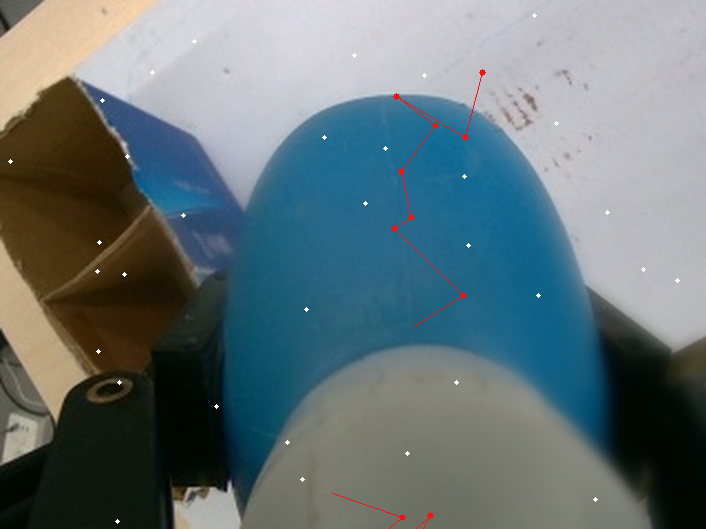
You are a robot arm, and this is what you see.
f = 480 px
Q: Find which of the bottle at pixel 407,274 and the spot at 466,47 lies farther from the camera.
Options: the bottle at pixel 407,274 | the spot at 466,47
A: the spot at 466,47
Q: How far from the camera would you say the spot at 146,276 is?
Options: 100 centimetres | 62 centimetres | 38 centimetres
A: 38 centimetres
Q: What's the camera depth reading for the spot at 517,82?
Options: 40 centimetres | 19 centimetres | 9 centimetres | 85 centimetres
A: 40 centimetres
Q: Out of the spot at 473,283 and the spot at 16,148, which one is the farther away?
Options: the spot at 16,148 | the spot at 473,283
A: the spot at 16,148
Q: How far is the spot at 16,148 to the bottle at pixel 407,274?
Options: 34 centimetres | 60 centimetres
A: 34 centimetres
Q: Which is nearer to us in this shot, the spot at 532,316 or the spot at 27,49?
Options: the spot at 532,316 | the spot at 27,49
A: the spot at 532,316
